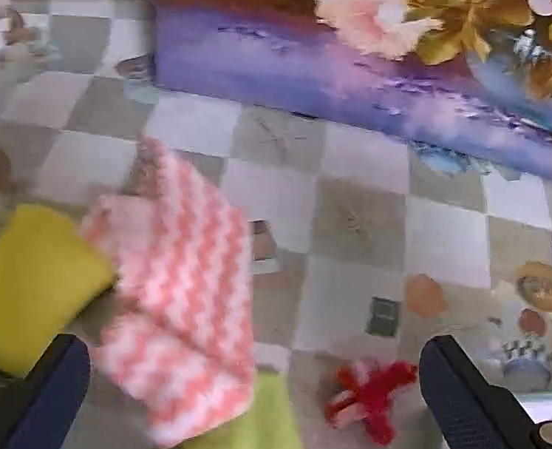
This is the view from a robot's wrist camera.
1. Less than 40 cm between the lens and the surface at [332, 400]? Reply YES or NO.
YES
